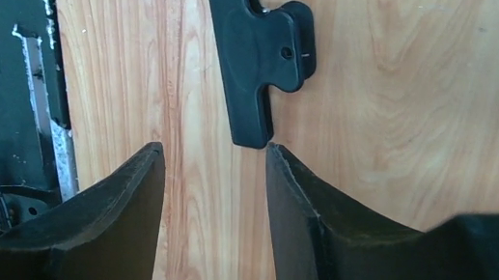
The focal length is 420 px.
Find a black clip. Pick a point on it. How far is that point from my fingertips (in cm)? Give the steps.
Where the fingertips would meet: pixel (197, 153), depth ≈ 14.9 cm
Black clip: pixel (264, 38), depth ≈ 17.8 cm
Ahead = object depth - fingertip depth = 17.8 - 14.9 = 2.9 cm
Right of the fingertips ≈ 2.8 cm
Down from the fingertips ≈ -4.6 cm
Total distance = √(ahead² + right² + down²) = √(2.9² + 2.8² + (-4.6)²) = 6.1 cm
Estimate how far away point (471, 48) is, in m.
0.17
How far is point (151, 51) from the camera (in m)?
0.21
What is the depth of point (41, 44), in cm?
22.5
